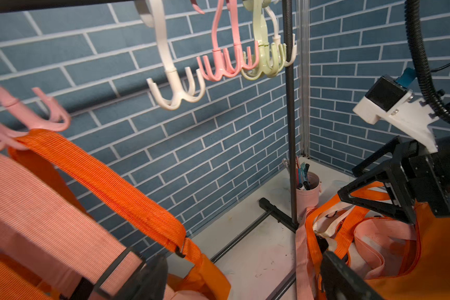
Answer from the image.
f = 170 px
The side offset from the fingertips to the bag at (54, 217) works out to 0.189 m left.
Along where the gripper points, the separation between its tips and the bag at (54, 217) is 0.066 m.
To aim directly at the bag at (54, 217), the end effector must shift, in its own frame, down.
